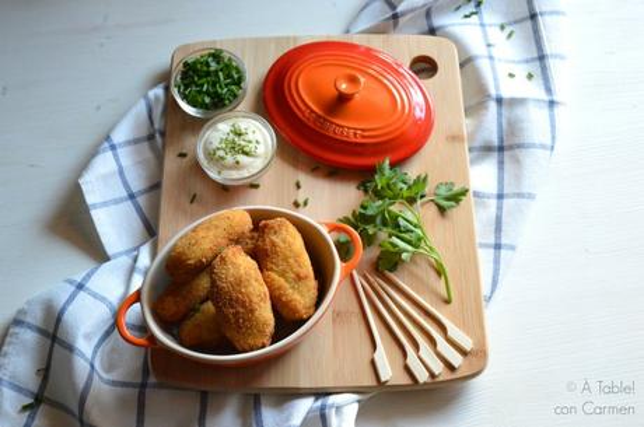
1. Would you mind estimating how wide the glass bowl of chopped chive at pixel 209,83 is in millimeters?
I'd estimate 66mm.
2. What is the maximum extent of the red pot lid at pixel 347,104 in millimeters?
Looks like 149mm.
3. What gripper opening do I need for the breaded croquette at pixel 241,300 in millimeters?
About 41mm across.
